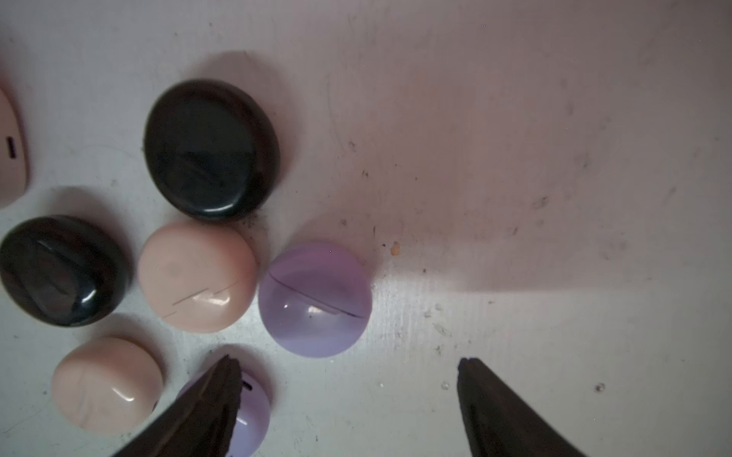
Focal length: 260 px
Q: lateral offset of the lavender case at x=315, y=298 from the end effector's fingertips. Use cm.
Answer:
Left: 1.7 cm
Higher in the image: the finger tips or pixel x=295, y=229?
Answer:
Pixel x=295, y=229
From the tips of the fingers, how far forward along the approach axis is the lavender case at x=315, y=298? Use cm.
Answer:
1.7 cm
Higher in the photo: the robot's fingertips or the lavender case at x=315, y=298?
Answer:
The lavender case at x=315, y=298
